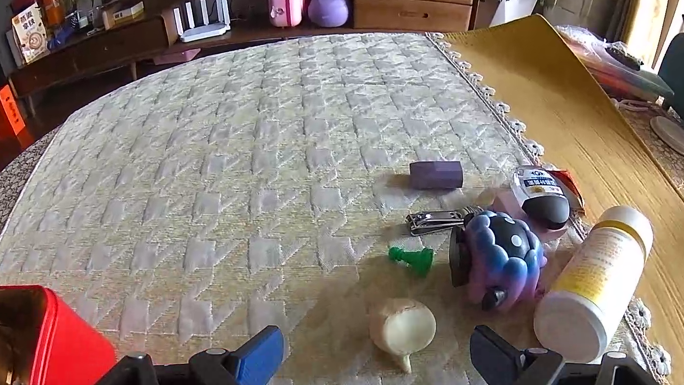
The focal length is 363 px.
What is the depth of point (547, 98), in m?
0.368
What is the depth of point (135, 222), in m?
0.223
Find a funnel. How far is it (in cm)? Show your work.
Position in the image: (402, 333)
Edges: (378, 305), (424, 347)
Apparent span = √((424 − 378)² + (347 − 305)²) = 62 px
True span ≈ 3.0 cm
Depth = focal length × true span ÷ apparent span = 363 × 3.0 ÷ 62 = 17.6 cm
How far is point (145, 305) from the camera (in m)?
0.184
